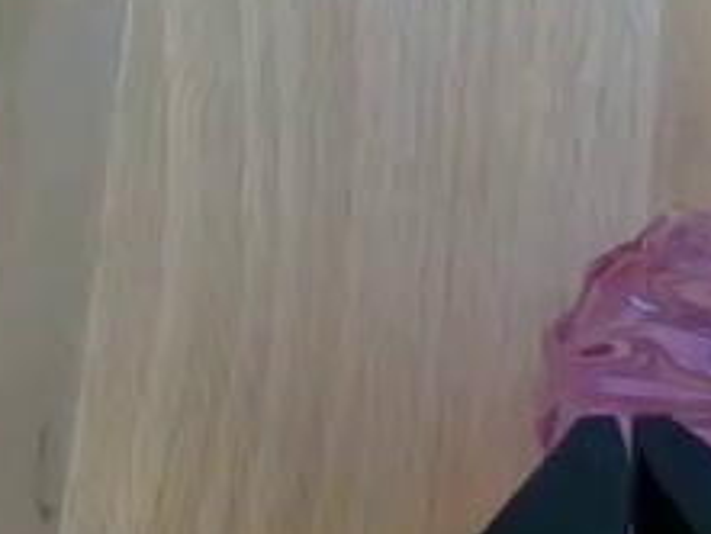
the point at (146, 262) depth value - 16 cm.
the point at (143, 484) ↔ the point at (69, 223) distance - 7 cm.
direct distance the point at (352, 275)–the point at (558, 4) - 6 cm.
